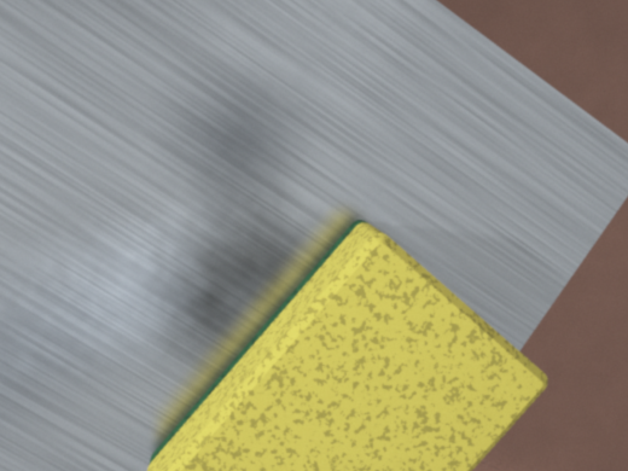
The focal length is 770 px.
The sponge at pixel (337, 418) — depth? (Unit: inches) Format: JSON
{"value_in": 7.1}

The point at (139, 182) — depth? (Unit: inches) Format: JSON
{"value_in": 7.9}

The point at (163, 7) — depth? (Unit: inches) Format: JSON
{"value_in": 7.8}

The point at (519, 217) — depth? (Unit: inches) Format: JSON
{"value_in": 8.4}

The point at (457, 28) — depth? (Unit: inches) Format: JSON
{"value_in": 8.0}

The point at (573, 209) — depth? (Unit: inches) Format: JSON
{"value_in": 8.4}

